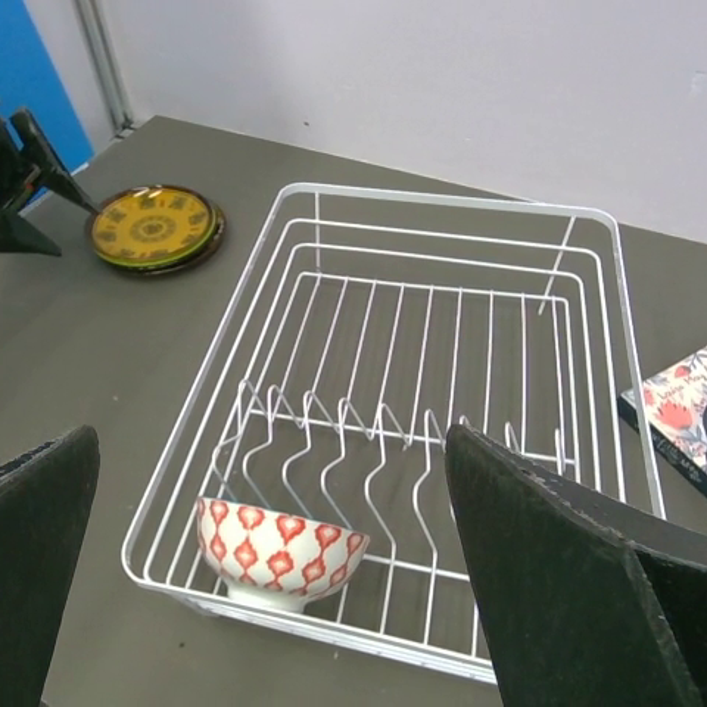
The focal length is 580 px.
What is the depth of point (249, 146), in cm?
84.6
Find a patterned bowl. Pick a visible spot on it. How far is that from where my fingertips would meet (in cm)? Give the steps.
Where the fingertips would meet: at (271, 436), depth ~ 14.9 cm
Patterned bowl: at (277, 560), depth ~ 32.8 cm
Forward = object depth - fingertip depth = 32.8 - 14.9 = 17.9 cm
Right of the fingertips ~ -0.1 cm
Down from the fingertips ~ 9.5 cm
Distance = sqrt(forward**2 + right**2 + down**2) = sqrt(17.9**2 + (-0.1)**2 + 9.5**2) = 20.3 cm
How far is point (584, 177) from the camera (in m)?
0.67
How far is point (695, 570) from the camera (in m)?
0.06
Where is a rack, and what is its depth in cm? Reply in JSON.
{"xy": [392, 315], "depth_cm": 60.3}
